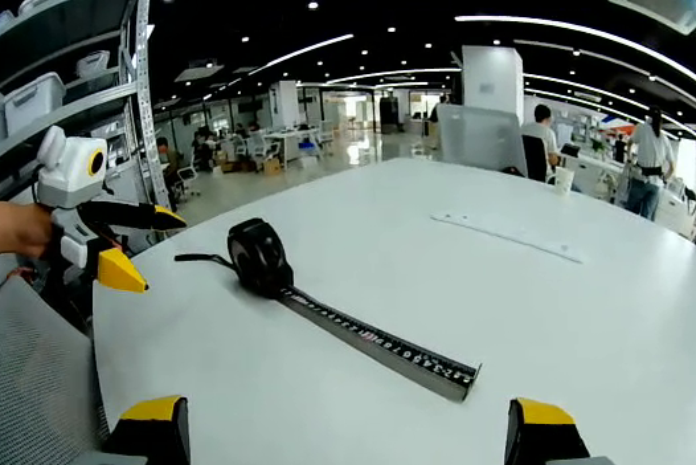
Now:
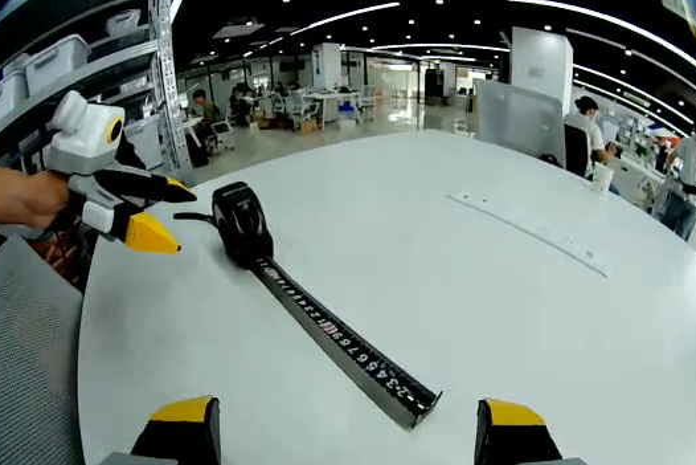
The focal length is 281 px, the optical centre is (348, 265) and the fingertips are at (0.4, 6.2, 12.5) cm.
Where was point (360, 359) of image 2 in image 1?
[405, 356]
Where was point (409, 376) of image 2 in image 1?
[449, 360]
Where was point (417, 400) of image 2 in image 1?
[461, 376]
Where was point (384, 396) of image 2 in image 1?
[434, 380]
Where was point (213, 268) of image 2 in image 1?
[233, 301]
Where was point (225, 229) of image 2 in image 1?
[246, 263]
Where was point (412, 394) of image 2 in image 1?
[456, 372]
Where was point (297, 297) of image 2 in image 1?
[331, 316]
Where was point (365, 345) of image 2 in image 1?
[405, 343]
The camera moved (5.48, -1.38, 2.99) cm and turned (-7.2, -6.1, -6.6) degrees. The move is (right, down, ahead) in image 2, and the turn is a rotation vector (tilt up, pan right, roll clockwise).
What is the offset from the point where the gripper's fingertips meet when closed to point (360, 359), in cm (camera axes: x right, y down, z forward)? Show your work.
In image 1: (405, 356)
Lens distortion: small
Without the rotation = (405, 356) rotated by (7.2, 6.1, 6.6) degrees = (426, 328)
Disparity in x = 426 - 360 = 66 px
Pixels from centre = 426 - 348 = 78 px
Depth = (focal length × move right - pixels from centre × move ahead) / disparity = (281 × 5.48 - 78 × 2.99) / 66 = (1539.88 - 233.22) / 66 = 1306.66 / 66 = 19.8 cm
Right of the camera ≈ 0.9 cm
Down from the camera ≈ 6.9 cm
From the fingertips = (right, down, depth) - fingertips = (0.9, 6.9, 19.8) - (0.4, 6.2, 12.5) = (0.5, 0.7, 7.3) cm
Is that point where the fingertips would close? no
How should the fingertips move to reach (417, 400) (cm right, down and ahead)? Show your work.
In image 1: (461, 376)
Lens distortion: too large to triangulate
Depth ≈ 16.1 cm
Right of the camera ≈ 4.4 cm
Down from the camera ≈ 8.7 cm
From the fingertips = (right, down, depth) - fingertips = (4.4, 8.7, 16.1) - (0.4, 6.2, 12.5) = (4.0, 2.5, 3.6) cm
Is that point where the fingertips would close? no
